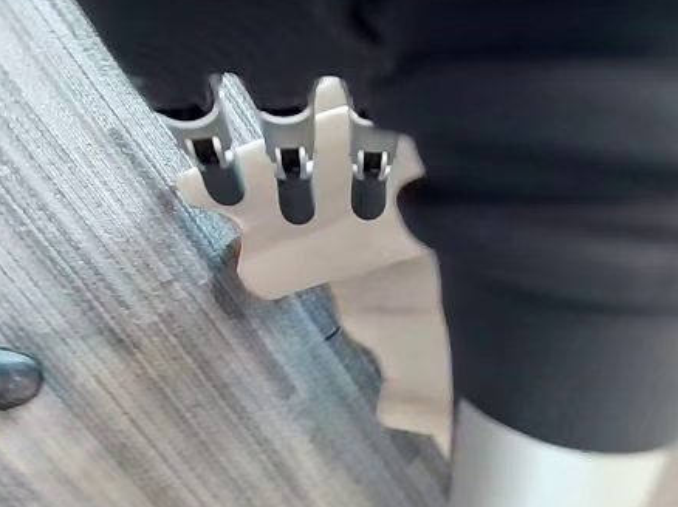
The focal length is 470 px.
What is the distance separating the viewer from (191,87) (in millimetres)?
102

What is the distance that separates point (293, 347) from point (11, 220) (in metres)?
0.359

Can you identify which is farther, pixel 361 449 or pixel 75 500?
pixel 361 449

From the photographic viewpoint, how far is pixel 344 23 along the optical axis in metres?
0.070

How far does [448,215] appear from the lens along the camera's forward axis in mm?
61

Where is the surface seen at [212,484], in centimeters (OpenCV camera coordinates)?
(-16.1, 29.7, 58.3)

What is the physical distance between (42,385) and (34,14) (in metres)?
0.407

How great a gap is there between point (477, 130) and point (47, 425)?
1.979ft

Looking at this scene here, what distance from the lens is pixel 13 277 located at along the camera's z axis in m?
0.507

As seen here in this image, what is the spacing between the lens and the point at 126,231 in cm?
56.1

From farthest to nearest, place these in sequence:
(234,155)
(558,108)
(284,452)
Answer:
1. (284,452)
2. (234,155)
3. (558,108)

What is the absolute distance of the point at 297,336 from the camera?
64.9 centimetres

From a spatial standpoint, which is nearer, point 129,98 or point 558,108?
point 558,108

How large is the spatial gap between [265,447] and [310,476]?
8.3 centimetres

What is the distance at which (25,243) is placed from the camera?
515 mm

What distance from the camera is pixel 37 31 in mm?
533

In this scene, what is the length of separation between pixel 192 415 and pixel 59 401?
0.482 feet

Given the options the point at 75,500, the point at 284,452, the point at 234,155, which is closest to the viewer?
the point at 234,155

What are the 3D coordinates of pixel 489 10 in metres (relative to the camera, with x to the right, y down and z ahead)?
(0.016, -0.025, 0.050)

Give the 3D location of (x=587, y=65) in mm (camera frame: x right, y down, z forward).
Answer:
(24, -18, 46)

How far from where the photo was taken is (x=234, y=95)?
63.3cm

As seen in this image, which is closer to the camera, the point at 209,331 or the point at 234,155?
the point at 234,155
